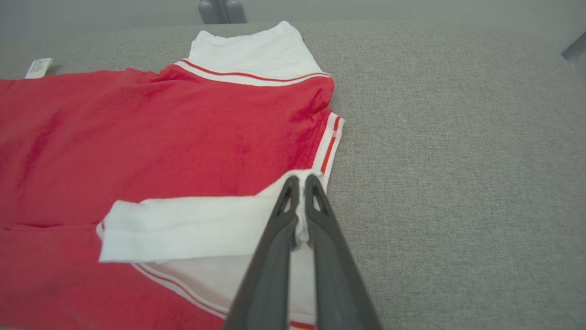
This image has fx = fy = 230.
which is deeper the point at (65, 293) or the point at (123, 143) -> point at (123, 143)
How far back from the lens is the point at (512, 164) in millimetres? No need to be exact. -> 188
The point at (192, 119) closer than 400 millimetres to the lens? -> yes
the point at (453, 112) or the point at (371, 220) nearer to camera -> point at (371, 220)
